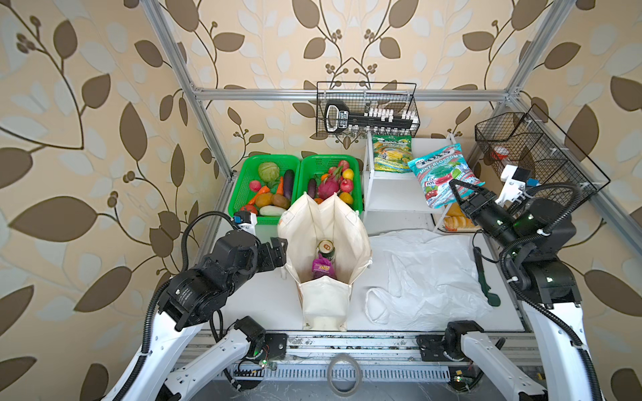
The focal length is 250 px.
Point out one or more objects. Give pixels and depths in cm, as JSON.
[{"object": "purple snack bag", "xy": [321, 266], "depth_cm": 78.3}, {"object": "roll of clear tape", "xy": [347, 357], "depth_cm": 75.3}, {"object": "green cabbage", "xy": [269, 171], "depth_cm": 113.0}, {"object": "brown potato", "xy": [279, 201], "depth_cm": 103.5}, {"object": "red apple", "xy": [346, 185], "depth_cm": 108.4}, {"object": "yellow lemon", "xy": [347, 173], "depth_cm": 111.4}]
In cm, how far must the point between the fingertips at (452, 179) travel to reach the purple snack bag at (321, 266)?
45.9
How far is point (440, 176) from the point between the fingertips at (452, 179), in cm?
2.7
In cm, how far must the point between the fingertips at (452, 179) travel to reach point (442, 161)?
5.8
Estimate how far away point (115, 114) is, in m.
0.642
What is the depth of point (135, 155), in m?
0.689
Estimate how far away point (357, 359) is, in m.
0.745
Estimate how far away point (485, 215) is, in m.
0.499
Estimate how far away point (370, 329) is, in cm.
78.9
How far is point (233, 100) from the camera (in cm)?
97.0
